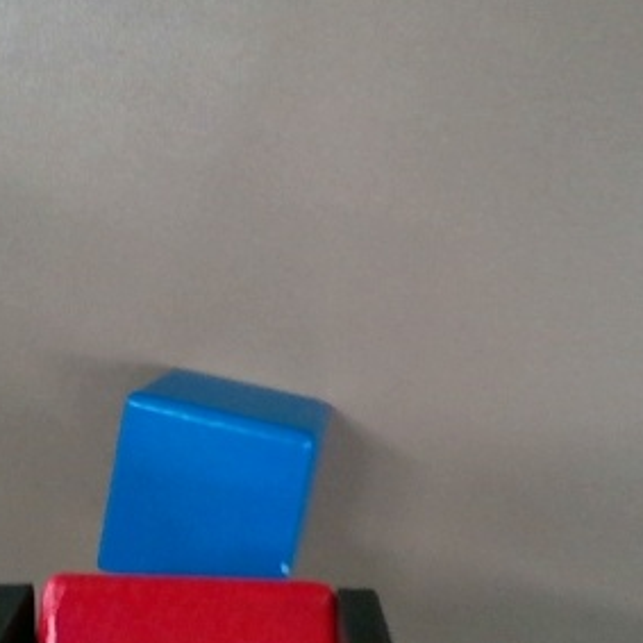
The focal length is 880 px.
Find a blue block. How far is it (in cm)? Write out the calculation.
Position in the image: (214, 451)
Opposite edges: (114, 465), (308, 499)
Size in the image = √((308 - 114)² + (499 - 465)²) = 197 px
Actual size ≈ 5.2 cm
Distance from the camera = focal length × actual size / size in the image = 880 × 5.2 / 197 = 23.2 cm
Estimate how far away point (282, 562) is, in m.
0.23
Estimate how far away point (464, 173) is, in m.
0.25
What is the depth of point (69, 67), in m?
0.27
